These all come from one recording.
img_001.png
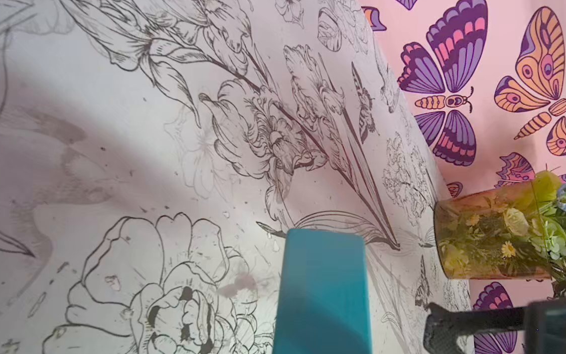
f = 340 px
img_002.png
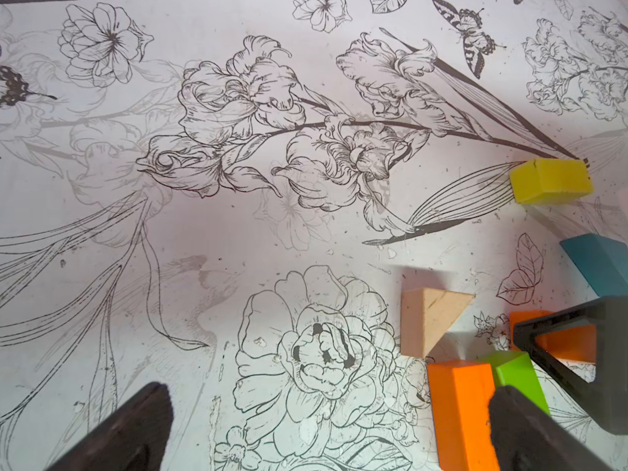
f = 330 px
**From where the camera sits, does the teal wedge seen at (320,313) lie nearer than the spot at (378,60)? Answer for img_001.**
yes

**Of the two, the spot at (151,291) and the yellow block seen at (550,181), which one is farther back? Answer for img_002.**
I'd go with the yellow block seen at (550,181).

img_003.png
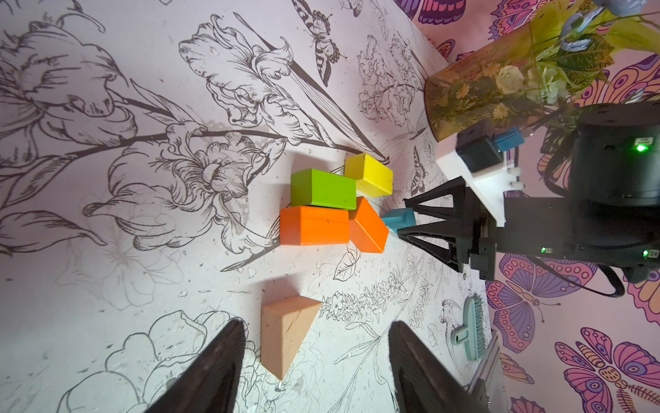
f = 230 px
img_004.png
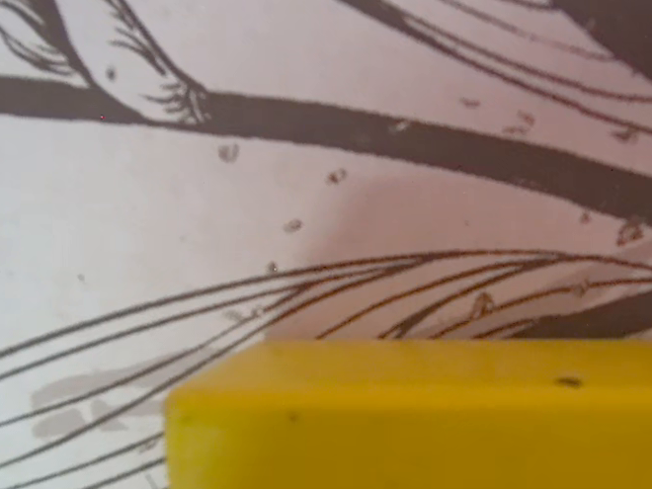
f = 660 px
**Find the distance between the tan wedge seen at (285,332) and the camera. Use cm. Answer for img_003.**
16.5 cm or so.

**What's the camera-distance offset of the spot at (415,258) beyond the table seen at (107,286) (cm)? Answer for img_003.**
Roughly 25.1 cm farther from the camera.

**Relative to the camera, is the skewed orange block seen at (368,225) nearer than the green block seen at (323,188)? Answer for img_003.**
no

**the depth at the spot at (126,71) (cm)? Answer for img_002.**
23.1 cm.

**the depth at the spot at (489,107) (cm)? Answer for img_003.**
Approximately 41.1 cm.

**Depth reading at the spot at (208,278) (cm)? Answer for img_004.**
It's 10.4 cm away.

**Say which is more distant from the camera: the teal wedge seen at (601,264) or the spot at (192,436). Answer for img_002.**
The more distant is the teal wedge seen at (601,264).

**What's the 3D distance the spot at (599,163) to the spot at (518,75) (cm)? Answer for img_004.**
About 1.6 cm apart.

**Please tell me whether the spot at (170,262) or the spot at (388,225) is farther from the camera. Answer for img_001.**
The spot at (388,225), I'd say.

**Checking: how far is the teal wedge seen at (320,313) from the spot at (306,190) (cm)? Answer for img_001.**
approx 18.1 cm

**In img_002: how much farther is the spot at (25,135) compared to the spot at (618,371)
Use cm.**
Close to 4.1 cm.

